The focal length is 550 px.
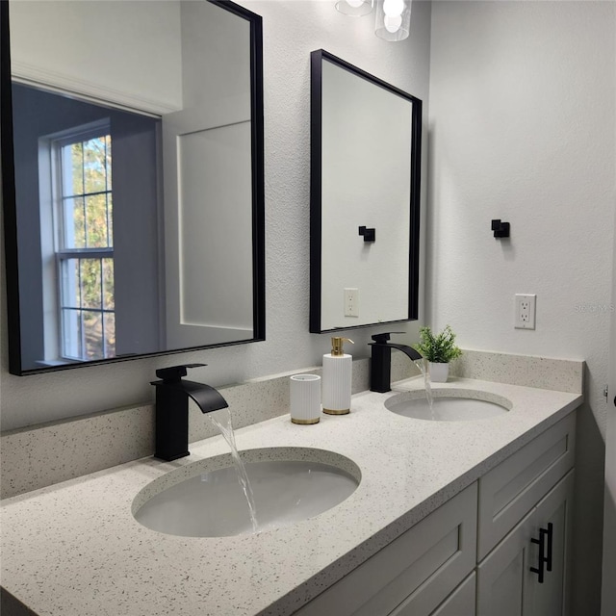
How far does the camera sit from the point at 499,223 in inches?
73.8

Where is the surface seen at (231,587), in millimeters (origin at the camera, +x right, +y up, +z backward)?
(-93, -340, -669)

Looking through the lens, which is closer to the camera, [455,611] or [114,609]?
[114,609]

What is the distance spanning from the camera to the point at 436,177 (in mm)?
2049

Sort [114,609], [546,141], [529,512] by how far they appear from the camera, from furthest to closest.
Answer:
[546,141] > [529,512] > [114,609]

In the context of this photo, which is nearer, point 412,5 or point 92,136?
point 92,136

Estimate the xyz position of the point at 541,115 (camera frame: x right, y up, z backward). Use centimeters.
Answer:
(76, 62, -179)

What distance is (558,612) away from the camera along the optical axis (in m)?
1.71

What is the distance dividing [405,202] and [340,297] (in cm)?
51

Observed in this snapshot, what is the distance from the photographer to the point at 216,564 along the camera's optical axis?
2.35ft

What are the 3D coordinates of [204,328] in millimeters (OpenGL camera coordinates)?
(-235, -47, -1253)

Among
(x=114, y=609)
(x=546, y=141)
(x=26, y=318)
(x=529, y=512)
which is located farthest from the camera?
(x=546, y=141)

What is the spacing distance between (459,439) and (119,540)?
0.76 metres

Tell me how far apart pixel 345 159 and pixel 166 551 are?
4.05ft

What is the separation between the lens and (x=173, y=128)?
1184 millimetres

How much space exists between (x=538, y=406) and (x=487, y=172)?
2.72 ft

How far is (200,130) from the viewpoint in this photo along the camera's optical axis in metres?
1.24

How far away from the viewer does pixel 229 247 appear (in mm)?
1317

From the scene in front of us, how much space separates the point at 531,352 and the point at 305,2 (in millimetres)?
1293

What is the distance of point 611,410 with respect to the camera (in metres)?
1.63

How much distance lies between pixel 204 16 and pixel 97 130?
0.41 m

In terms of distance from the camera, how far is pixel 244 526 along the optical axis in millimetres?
1053
